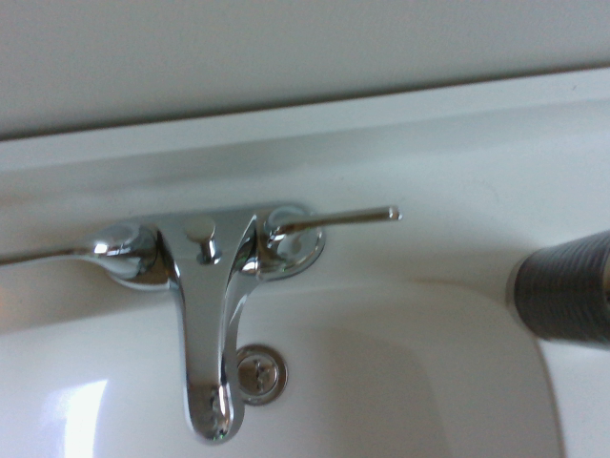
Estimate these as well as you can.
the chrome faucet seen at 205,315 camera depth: 315 mm.
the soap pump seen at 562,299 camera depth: 306 mm.
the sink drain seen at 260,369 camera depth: 362 mm.
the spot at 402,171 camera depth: 377 mm.
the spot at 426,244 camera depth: 371 mm.
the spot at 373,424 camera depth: 357 mm.
